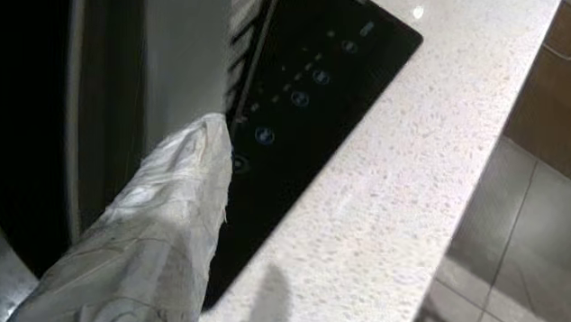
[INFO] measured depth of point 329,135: 40.7 centimeters
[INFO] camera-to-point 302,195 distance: 37.7 centimeters
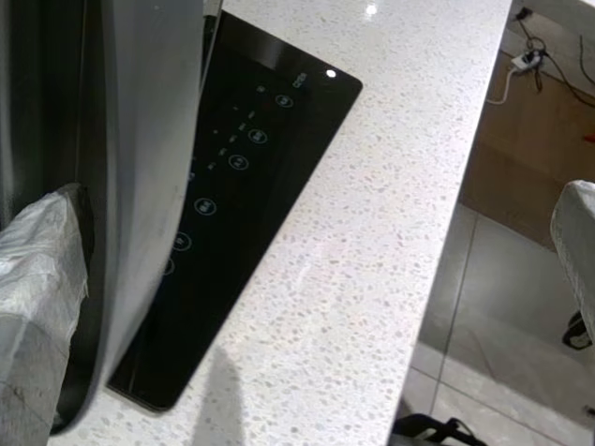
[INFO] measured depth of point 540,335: 148.4 centimeters
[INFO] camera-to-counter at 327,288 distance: 34.8 centimeters
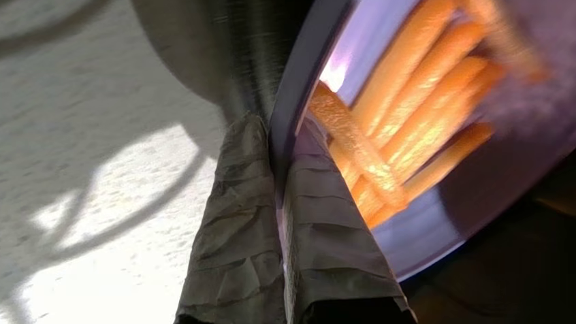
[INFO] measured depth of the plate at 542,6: 18.7 centimeters
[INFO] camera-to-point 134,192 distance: 19.9 centimeters
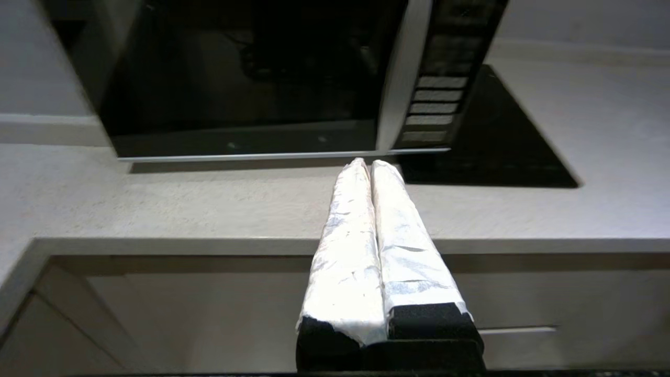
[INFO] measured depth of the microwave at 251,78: 41.2 centimeters
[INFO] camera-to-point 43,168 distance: 49.3 centimeters
